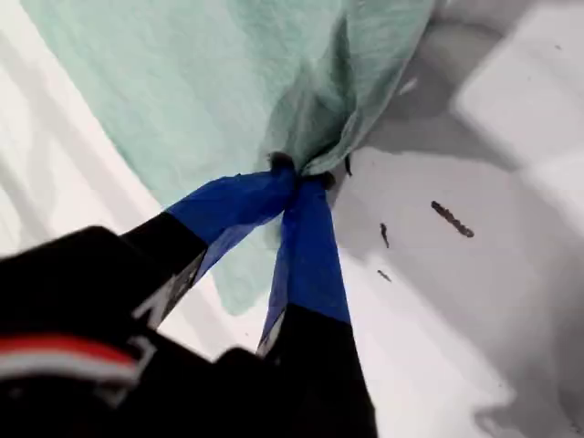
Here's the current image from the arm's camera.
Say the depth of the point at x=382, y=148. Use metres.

Roughly 0.167 meters.

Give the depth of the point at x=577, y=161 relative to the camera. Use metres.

Roughly 0.130 meters.

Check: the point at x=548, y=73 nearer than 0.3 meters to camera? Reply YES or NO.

YES.

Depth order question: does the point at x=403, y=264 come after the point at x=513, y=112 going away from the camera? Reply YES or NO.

YES.

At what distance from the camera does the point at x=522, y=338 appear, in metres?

Roughly 0.158 meters.

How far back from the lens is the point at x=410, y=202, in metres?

Roughly 0.166 meters.

